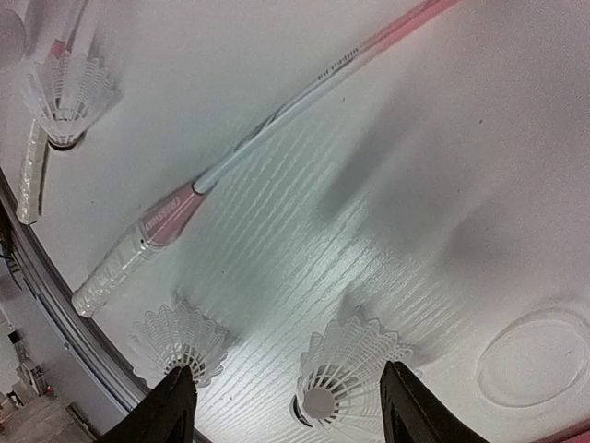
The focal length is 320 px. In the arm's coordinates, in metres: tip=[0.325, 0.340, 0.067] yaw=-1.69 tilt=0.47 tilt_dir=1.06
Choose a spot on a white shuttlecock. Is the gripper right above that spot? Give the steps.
White shuttlecock: pixel (85, 89)
Where the gripper would land: (342, 293)
Offset right in the picture: about -0.177 m
Offset up in the picture: about 0.116 m
Picture right, in the arm's axes = (cos(yaw), sin(yaw)) = (cos(-1.69), sin(-1.69)) = (-0.119, -0.993)
Picture up, in the arm's axes = (-sin(yaw), cos(yaw)) = (0.993, -0.119)
Move = offset right * picture right + offset up * picture up = -0.177 * (-0.119, -0.993) + 0.116 * (0.993, -0.119) = (0.136, 0.162) m
New position = tip + move = (0.325, 0.340) + (0.136, 0.162) = (0.461, 0.502) m
Distance to move = sqrt(0.136^2 + 0.162^2) = 0.212 m
Lined up (within 0.02 m)? 0.212 >= 0.02, so no
